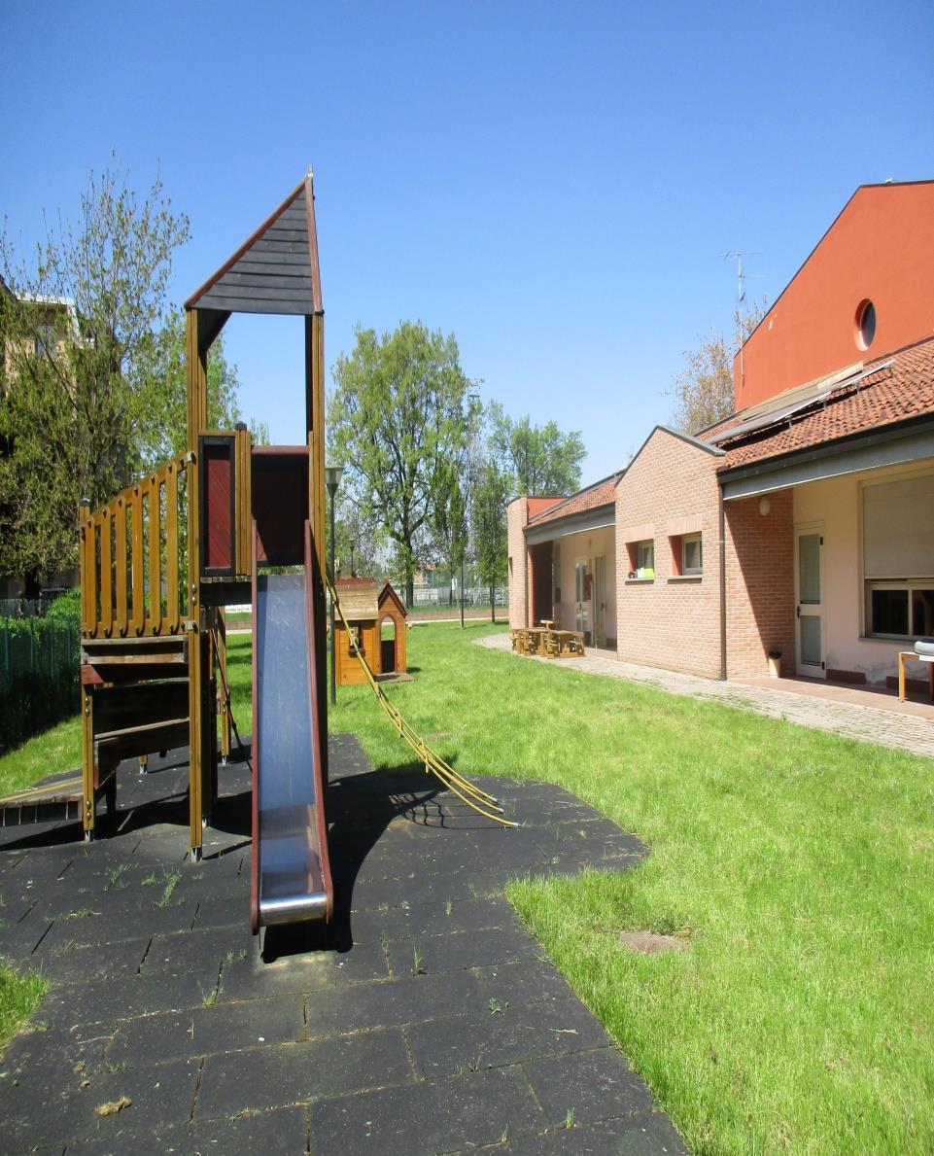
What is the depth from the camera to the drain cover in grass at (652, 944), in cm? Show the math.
Edge pixels: (620, 941), (684, 941)
Real size across the line of sight: about 30.7 cm
Apparent size = 684 - 620 = 64 px
Focal length: about 770 px
Depth = focal length * real size / apparent size = 770 * 30.7 / 64 = 369.4 cm
